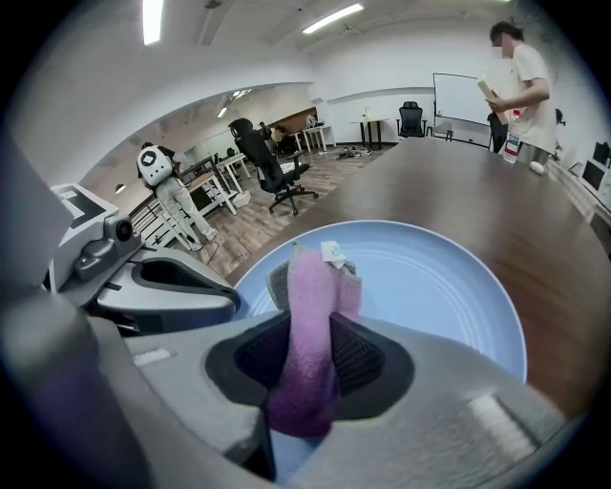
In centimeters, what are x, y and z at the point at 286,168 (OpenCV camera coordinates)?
(-27.4, -90.5, 170.9)

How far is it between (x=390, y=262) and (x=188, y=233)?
2348 mm

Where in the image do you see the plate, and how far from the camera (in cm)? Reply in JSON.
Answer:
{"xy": [431, 286], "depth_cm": 10.9}

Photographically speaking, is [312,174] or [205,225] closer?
[205,225]

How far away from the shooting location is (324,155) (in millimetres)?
3760

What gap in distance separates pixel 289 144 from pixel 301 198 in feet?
13.68

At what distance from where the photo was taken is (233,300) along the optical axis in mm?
102

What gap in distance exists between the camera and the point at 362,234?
6.27 inches

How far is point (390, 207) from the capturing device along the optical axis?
21.6cm

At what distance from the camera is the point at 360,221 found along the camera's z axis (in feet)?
0.52

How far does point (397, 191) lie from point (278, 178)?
148.5 cm

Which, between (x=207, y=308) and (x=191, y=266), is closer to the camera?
(x=207, y=308)

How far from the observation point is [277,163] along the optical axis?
1.43 metres

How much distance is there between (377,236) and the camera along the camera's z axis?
0.15 meters

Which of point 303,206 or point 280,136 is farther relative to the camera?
point 280,136

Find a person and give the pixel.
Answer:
(520, 82)

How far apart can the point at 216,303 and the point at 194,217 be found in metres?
2.23

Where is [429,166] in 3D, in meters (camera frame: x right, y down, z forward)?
(0.329, -0.200, 0.299)

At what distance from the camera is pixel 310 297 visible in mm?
93

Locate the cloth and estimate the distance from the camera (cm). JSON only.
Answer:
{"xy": [311, 302], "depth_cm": 9.1}
